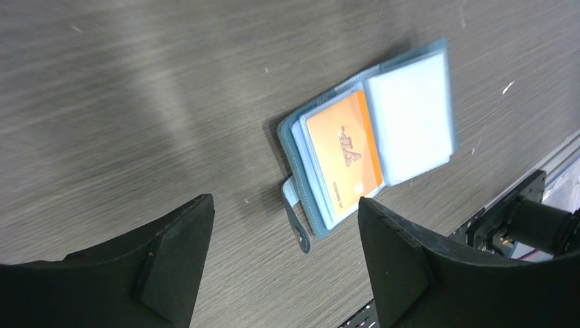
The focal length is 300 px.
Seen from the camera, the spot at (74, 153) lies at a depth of 142 millimeters.
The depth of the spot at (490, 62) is 315 millimeters.
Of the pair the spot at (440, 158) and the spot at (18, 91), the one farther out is the spot at (440, 158).
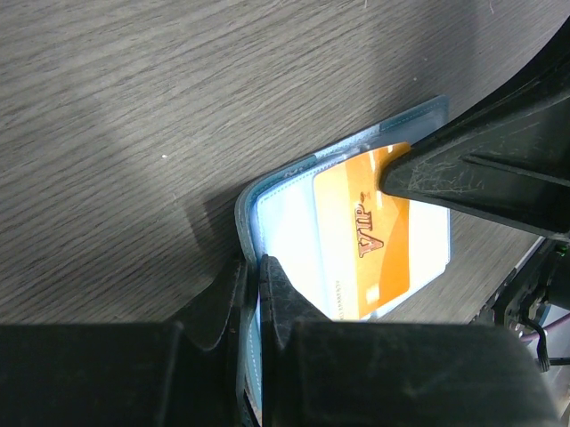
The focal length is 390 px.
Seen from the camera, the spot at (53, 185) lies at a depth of 101 millimeters.
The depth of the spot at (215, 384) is 59 millimeters.
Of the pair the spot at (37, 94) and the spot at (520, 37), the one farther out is the spot at (520, 37).
